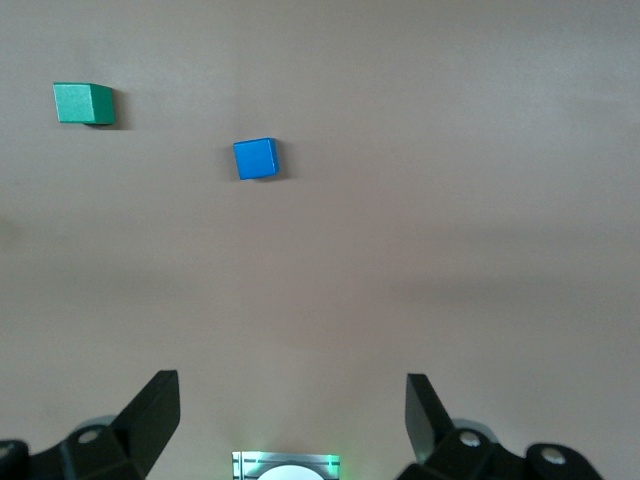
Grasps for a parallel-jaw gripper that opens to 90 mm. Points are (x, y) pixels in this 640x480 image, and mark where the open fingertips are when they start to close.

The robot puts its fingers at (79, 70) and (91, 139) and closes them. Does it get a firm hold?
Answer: Yes

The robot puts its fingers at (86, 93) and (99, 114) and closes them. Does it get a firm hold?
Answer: No

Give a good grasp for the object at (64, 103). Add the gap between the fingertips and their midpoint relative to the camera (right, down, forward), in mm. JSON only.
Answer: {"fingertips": [[85, 133], [94, 74]], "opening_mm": 79, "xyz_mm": [-316, -186, 521]}

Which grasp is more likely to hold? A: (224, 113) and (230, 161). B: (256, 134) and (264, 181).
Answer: B

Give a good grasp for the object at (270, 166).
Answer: [[233, 161], [285, 154]]

